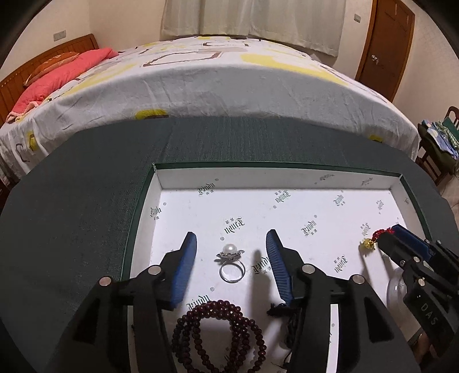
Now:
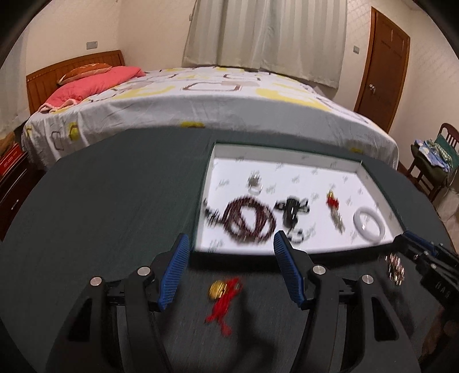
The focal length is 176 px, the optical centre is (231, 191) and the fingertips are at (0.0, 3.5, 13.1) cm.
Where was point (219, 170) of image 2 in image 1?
[167, 220]
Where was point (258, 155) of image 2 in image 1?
[241, 181]
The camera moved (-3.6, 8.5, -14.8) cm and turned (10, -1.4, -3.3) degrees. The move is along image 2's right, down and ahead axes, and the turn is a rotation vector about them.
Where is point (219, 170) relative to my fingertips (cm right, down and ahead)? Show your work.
Match in image 1: (167, 220)
Lens distortion: small
Corrected for the turn = (167, 220) rotated by (-10, 1.4, 3.3) degrees = (167, 249)
Parallax in y = 249 - 170 = 79 px
Pixels from centre = 249 - 191 = 58 px
Depth = (focal length * move down - pixels from centre * move ahead) / parallax = (176 * 8.5 - 58 * (-14.8)) / 79 = (1496 - (-858.4)) / 79 = 2354.4 / 79 = 29.8 cm
Right of the camera = (x - centre x) * depth / focal length = (219 - 231) * 29.8 / 176 = -2.0 cm
Down from the camera = (y - centre y) * depth / focal length = (170 - 191) * 29.8 / 176 = -3.6 cm
From the fingertips = (right, down, depth) - fingertips = (-2.0, -3.6, 29.8) - (0.0, 3.5, 13.1) = (-2.0, -7.1, 16.7) cm
Would the fingertips close on that exact spot? no
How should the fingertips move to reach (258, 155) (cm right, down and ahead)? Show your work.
Match in image 1: (241, 181)
Lens distortion: small
Corrected for the turn = (241, 181) rotated by (-10, 1.4, 3.3) degrees = (245, 213)
Parallax in y = 213 - 155 = 58 px
Pixels from centre = 213 - 191 = 22 px
Depth = (focal length * move down - pixels from centre * move ahead) / parallax = (176 * 8.5 - 22 * (-14.8)) / 58 = (1496 - (-325.6)) / 58 = 1821.6 / 58 = 31.4 cm
Right of the camera = (x - centre x) * depth / focal length = (258 - 231) * 31.4 / 176 = 4.8 cm
Down from the camera = (y - centre y) * depth / focal length = (155 - 191) * 31.4 / 176 = -6.4 cm
From the fingertips = (right, down, depth) - fingertips = (4.8, -6.4, 31.4) - (0.0, 3.5, 13.1) = (4.8, -9.9, 18.3) cm
Would the fingertips close on that exact spot? no
